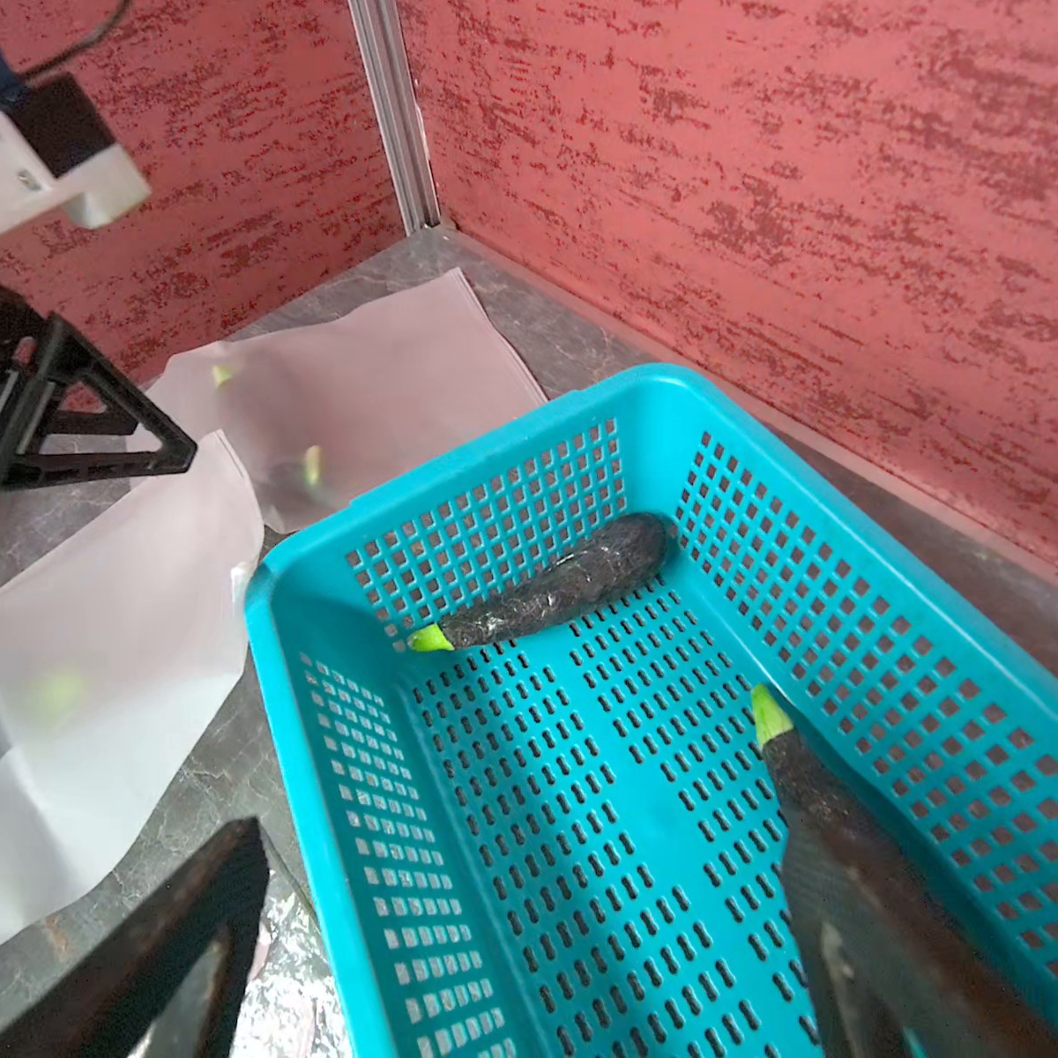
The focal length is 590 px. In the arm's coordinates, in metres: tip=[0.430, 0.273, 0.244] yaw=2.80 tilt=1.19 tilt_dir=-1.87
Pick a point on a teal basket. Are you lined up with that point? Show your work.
Teal basket: pixel (541, 831)
Where the gripper would land if lowered vertically: (577, 997)
Gap right in the image ≈ -0.015 m
Gap up in the image ≈ 0.063 m
Image right, in the arm's axes = (cos(yaw), sin(yaw)) = (cos(2.80), sin(2.80)) = (-0.942, 0.335)
Image up, in the arm's axes = (-sin(yaw), cos(yaw)) = (-0.335, -0.942)
Move = gap right × image right + gap up × image up = -0.015 × (-0.942, 0.335) + 0.063 × (-0.335, -0.942) = (-0.007, -0.064) m
Target = tip + move = (0.430, 0.273) + (-0.007, -0.064) = (0.423, 0.209) m
Length of the move = √((-0.007)² + (-0.064)²) = 0.064 m
Lined up (within 0.02 m)? 0.064 ≥ 0.02, so no
